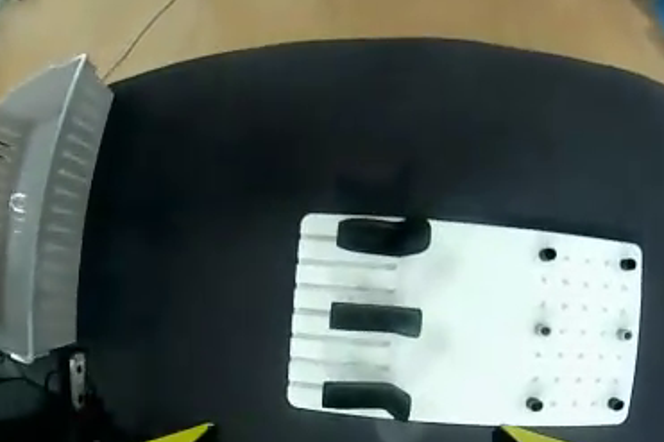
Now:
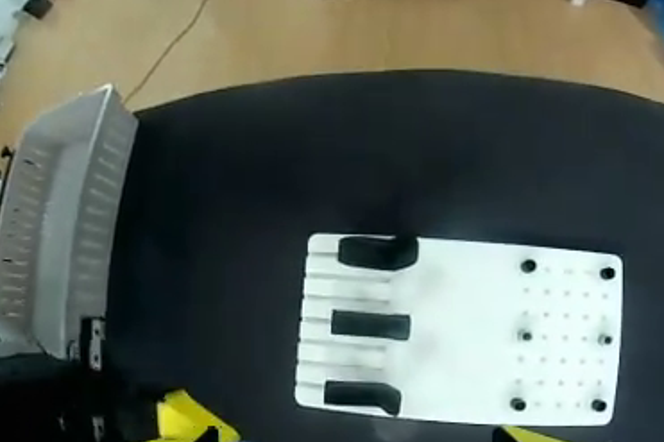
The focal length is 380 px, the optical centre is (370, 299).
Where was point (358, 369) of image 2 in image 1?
[360, 367]
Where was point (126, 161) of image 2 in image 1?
[99, 138]
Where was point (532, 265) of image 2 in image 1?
[551, 254]
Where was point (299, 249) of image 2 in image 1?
[291, 232]
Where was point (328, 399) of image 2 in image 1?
[326, 402]
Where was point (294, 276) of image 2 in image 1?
[285, 262]
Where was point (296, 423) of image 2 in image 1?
[290, 426]
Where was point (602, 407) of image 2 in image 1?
[619, 405]
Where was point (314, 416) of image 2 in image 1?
[310, 418]
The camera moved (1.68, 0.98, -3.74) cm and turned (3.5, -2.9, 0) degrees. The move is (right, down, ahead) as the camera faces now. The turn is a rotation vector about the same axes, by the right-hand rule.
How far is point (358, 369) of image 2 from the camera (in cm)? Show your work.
In image 1: (360, 367)
Lens distortion: small
Without the rotation = (360, 367) rotated by (-3.5, 2.9, 0) degrees = (379, 391)
Shift in y = 391 - 369 = 22 px
Pixels from centre = 391 - 299 = 92 px
Depth = (focal length · move down - pixels from centre · move ahead) / shift = (380 · 0.98 - 92 · (-3.74)) / 22 = (372.4 - (-344.08)) / 22 = 716.48 / 22 = 32.6 cm
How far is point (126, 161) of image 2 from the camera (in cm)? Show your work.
In image 1: (99, 138)
Lens distortion: too large to triangulate
Depth ≈ 39.3 cm
